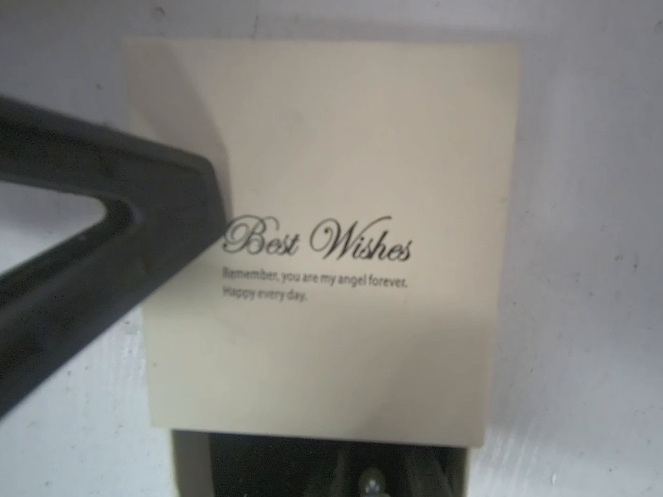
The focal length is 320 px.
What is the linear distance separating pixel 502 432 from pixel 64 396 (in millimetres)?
154

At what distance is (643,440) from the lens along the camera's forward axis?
0.098 meters

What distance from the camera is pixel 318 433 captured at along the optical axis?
0.076 metres

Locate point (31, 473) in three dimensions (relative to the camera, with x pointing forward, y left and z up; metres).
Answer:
(0.123, 0.112, -0.079)

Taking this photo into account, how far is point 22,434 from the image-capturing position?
0.122 m

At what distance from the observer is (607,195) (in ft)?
0.289

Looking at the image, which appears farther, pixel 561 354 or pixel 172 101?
pixel 561 354

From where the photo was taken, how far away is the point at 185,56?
7.2 centimetres

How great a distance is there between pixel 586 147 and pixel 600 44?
2.5 cm

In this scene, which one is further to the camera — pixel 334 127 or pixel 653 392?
pixel 653 392

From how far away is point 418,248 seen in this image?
0.238ft

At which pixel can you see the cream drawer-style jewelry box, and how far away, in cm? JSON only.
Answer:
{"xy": [323, 156], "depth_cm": 7.2}

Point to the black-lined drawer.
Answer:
(255, 476)

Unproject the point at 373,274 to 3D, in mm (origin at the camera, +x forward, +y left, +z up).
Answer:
(73, -10, -6)

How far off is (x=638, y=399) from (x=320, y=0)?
0.483 feet

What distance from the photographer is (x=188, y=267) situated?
7.4 centimetres

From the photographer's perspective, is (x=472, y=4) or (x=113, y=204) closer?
(x=113, y=204)

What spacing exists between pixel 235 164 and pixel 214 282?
26 mm

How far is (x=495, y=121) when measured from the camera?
0.069 meters
